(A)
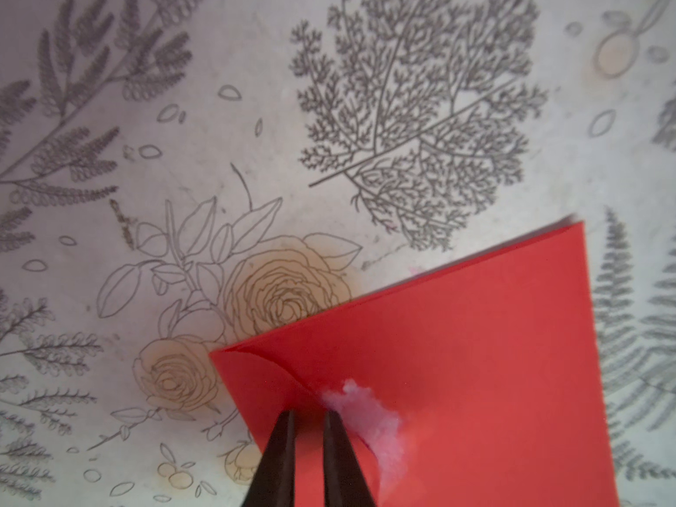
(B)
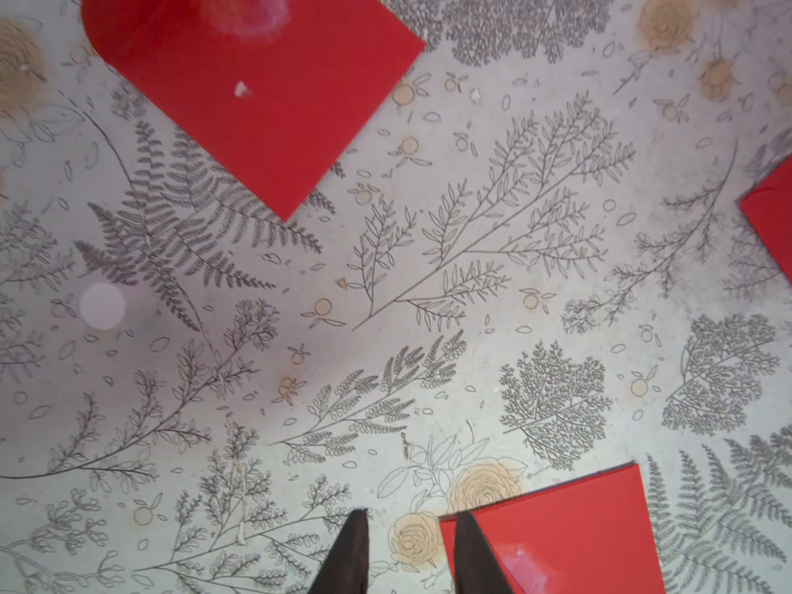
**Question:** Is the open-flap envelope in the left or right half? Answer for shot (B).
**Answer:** left

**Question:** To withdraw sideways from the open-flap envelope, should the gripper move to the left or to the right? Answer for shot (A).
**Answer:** left

